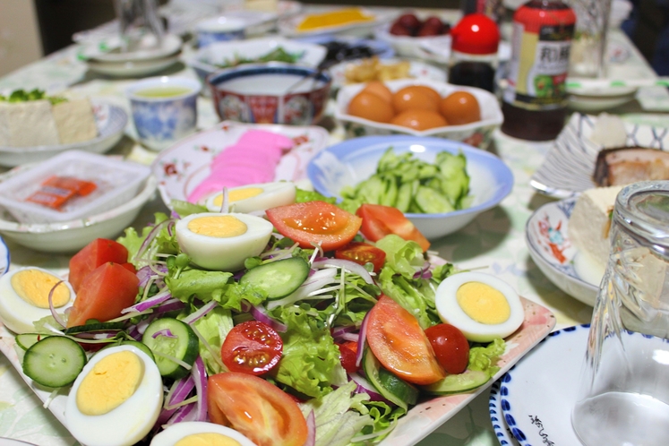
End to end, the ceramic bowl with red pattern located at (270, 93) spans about 12.5 cm.
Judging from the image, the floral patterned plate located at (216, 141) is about 17.4 cm long.
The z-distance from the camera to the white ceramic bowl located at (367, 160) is 78.6 cm.
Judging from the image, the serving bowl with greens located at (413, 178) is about 17.9 cm long.
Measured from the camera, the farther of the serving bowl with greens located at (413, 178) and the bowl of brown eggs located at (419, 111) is the bowl of brown eggs.
